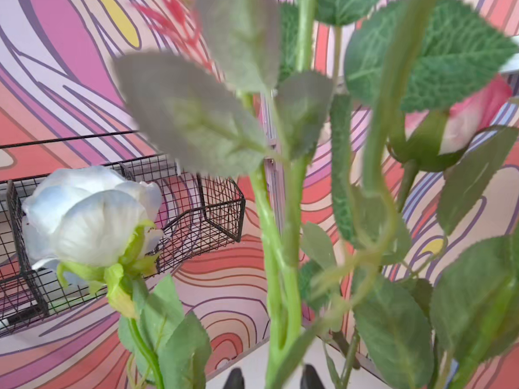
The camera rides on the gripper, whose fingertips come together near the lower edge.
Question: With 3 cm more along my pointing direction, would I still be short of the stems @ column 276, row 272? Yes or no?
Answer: no

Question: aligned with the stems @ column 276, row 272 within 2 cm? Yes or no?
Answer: no

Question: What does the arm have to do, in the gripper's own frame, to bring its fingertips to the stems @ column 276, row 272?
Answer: right 0.4 cm, up 3.2 cm, forward 1.1 cm

